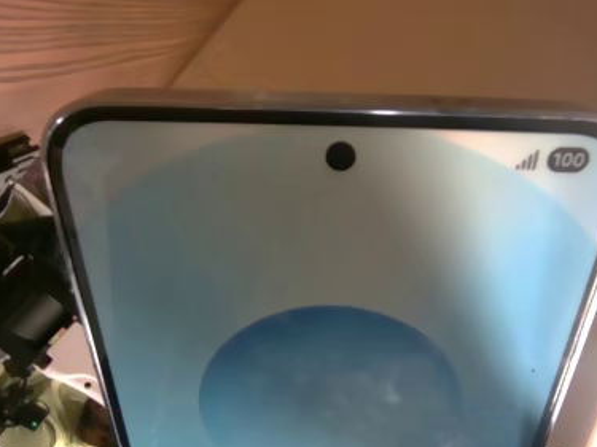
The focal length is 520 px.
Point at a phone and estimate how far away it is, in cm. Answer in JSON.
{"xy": [338, 250], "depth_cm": 7.2}
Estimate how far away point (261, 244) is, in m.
0.071
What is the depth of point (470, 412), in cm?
8.5
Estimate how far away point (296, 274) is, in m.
0.073
